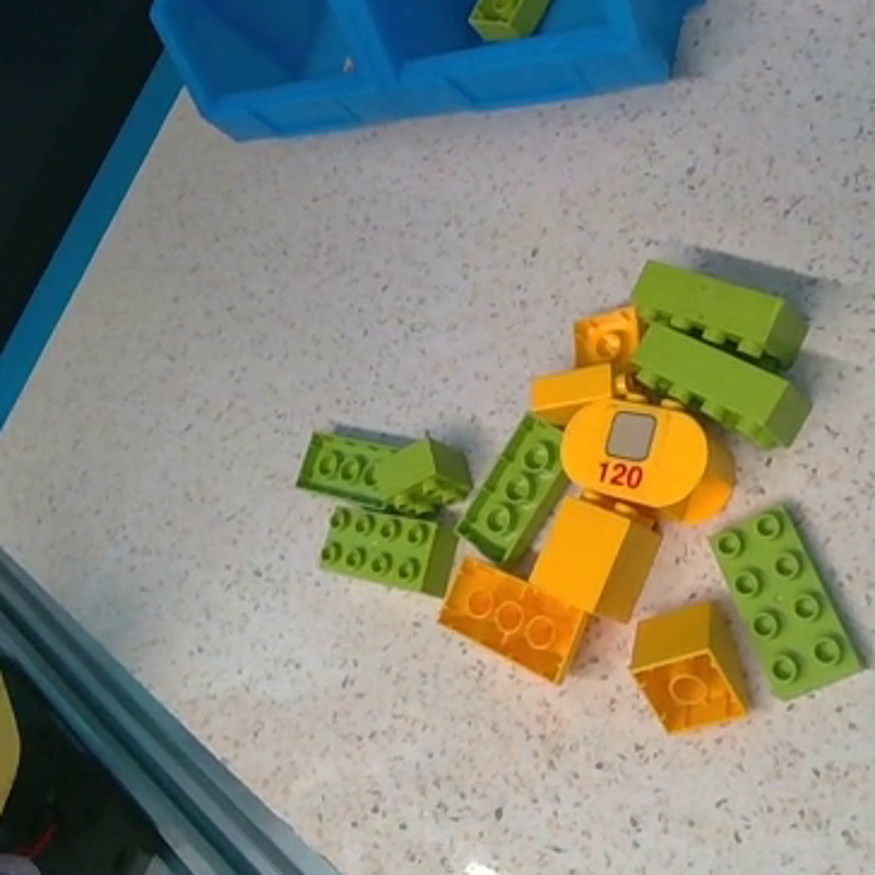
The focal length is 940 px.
**Question:** If one arm comes in from the left edge of the photo and another from the right, which arm is farther from the green lego located at (806, 652), left or right?
**Answer:** left

**Question:** Compared with the left side of the image, does the right side show less or more of the small green brick located at (727, 388)?
**Answer:** more

**Question:** If the orange lego located at (501, 611) were moved to the other side of the green lego located at (806, 652), which way would it travel in the picture, left or right?
**Answer:** right

**Question:** Held up as a printed transparency and seen from its reverse side, which side of the small green brick located at (727, 388) would the orange lego located at (501, 611) be on, right or left?
**Answer:** right

